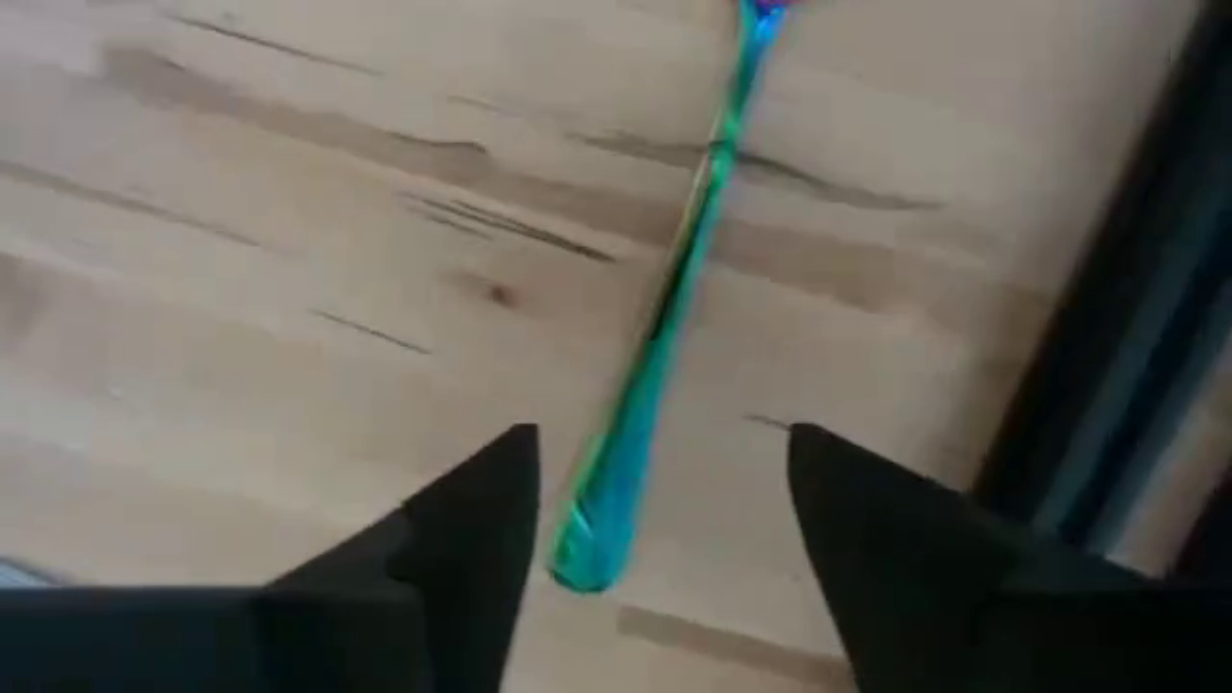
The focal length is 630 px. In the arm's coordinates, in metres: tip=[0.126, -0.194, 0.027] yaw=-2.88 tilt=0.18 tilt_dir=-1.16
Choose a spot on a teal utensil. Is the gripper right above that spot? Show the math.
Teal utensil: pixel (665, 328)
Where the gripper would land: (660, 401)
Error right in the image ~ 0.001 m
Error up in the image ~ 0.017 m
Image right, in the arm's axes = (cos(yaw), sin(yaw)) = (cos(-2.88), sin(-2.88)) = (-0.966, -0.259)
Image up, in the arm's axes = (-sin(yaw), cos(yaw)) = (0.259, -0.966)
Move = error right * image right + error up * image up = 0.001 * (-0.966, -0.259) + 0.017 * (0.259, -0.966) = (0.003, -0.017) m
New position = tip + move = (0.126, -0.194) + (0.003, -0.017) = (0.129, -0.211) m
Distance to move = sqrt(0.003**2 + (-0.017)**2) = 0.017 m
Lined up (within 0.02 m)? 0.017 < 0.02, so yes
